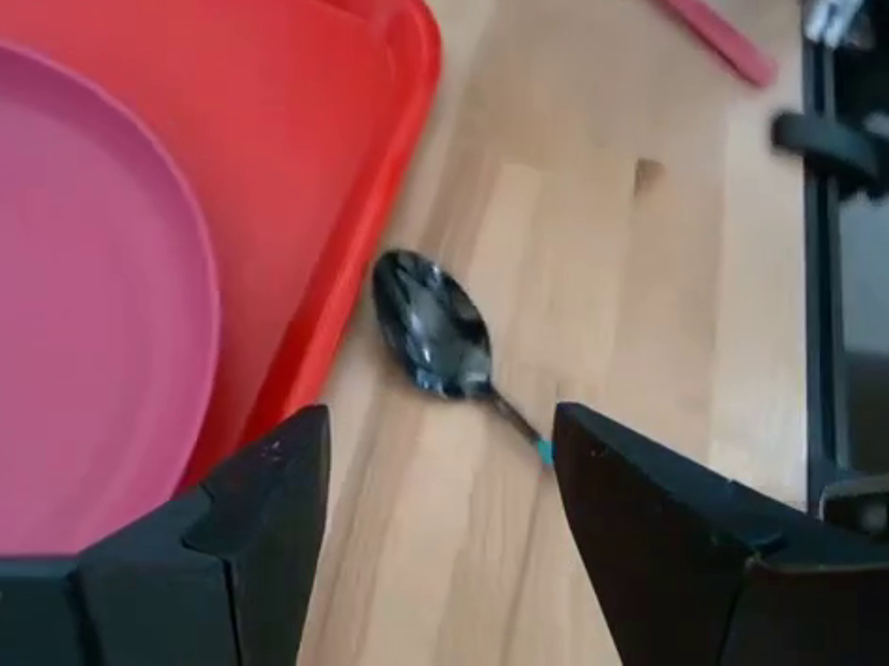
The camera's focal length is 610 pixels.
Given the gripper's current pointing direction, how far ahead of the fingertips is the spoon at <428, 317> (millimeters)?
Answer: Approx. 120 millimetres.
